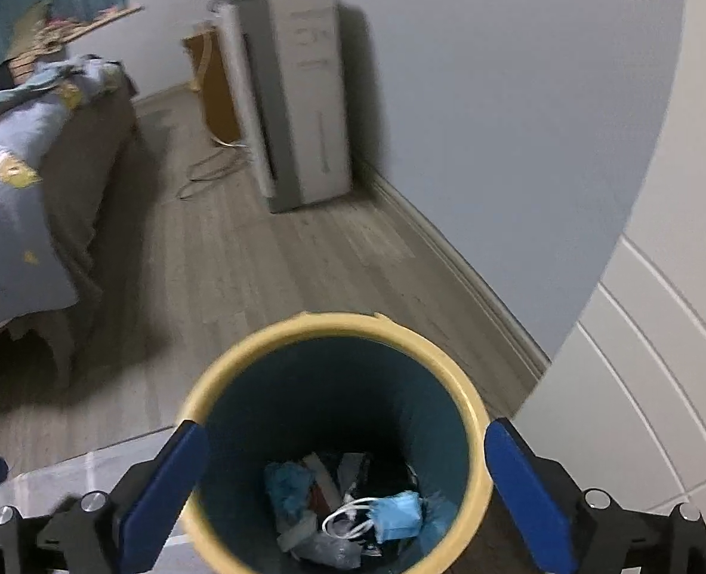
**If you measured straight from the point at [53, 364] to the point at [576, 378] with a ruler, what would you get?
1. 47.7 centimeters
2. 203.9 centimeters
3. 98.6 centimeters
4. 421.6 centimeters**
3.

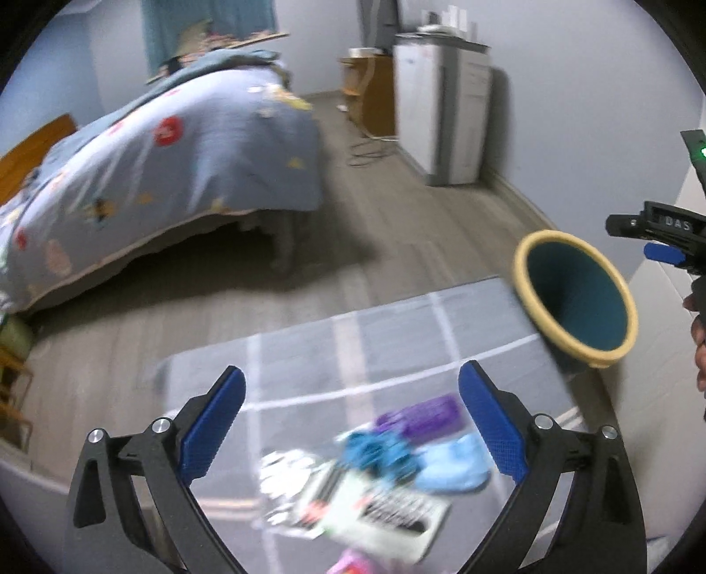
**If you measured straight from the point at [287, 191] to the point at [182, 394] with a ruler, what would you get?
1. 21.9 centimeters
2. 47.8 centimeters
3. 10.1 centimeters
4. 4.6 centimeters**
2.

